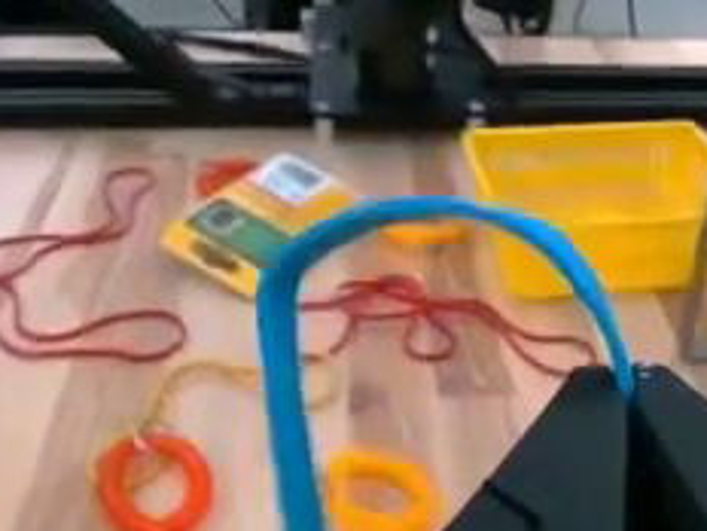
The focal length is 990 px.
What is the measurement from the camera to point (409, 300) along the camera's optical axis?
21.72 inches

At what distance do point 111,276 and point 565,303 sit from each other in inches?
9.96

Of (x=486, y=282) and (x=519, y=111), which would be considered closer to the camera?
(x=486, y=282)

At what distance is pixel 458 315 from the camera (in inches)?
21.36

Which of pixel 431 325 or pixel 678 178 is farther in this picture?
pixel 678 178

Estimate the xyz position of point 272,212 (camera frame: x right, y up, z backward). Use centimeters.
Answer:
(-4.5, 3.2, -60.3)

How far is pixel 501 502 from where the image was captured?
7.2 centimetres

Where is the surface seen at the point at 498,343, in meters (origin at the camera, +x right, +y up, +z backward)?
(0.078, -0.041, -0.522)

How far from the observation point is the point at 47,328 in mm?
542

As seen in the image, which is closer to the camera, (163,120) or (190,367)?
(190,367)

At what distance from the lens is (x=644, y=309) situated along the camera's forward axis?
0.540 m

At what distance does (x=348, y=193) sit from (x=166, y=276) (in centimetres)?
12.3

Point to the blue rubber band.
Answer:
(348, 343)

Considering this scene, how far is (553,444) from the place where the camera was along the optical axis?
8.1cm

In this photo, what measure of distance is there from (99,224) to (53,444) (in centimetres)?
18.3

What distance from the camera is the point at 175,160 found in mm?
690

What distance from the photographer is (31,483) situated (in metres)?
0.452

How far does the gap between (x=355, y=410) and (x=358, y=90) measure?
30.9cm
